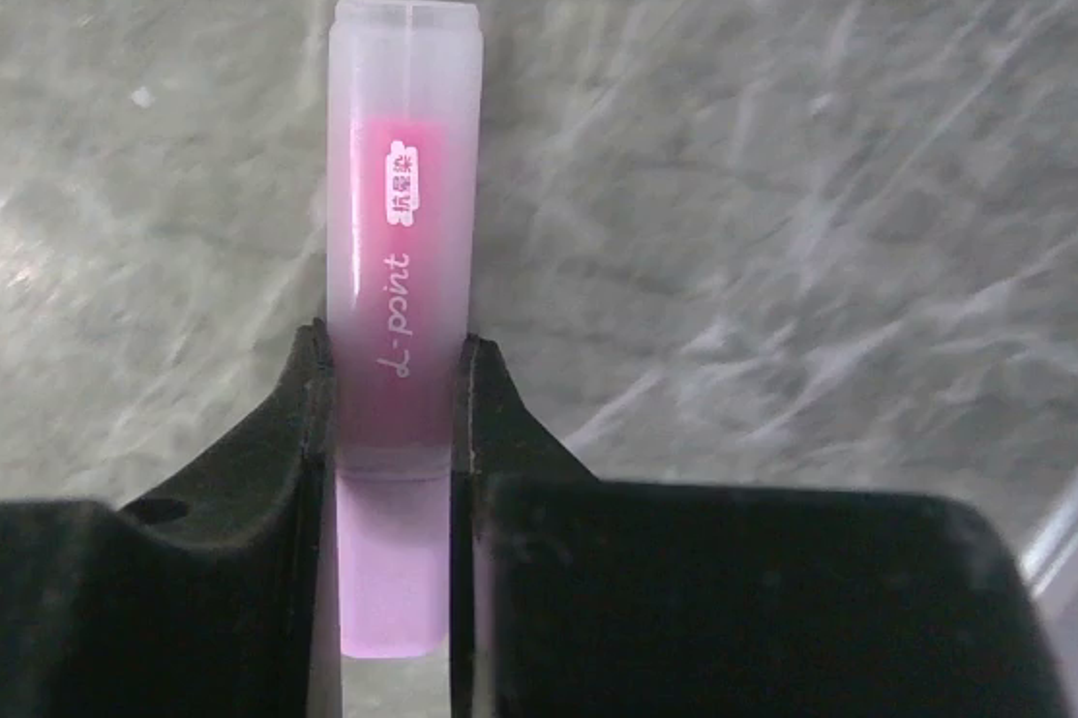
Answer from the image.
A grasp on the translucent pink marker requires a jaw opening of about two centimetres.
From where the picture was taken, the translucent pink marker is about twelve centimetres away.
